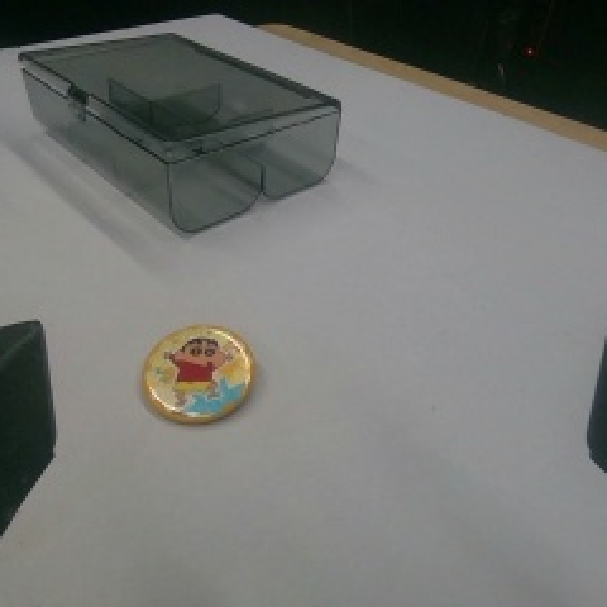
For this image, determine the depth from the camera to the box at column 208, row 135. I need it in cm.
Its depth is about 27.3 centimeters.

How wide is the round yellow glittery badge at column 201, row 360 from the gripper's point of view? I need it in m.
Roughly 0.042 meters.

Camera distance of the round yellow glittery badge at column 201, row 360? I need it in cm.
21.4 centimeters or so.

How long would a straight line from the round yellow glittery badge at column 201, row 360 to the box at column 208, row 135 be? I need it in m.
Approximately 0.121 meters.

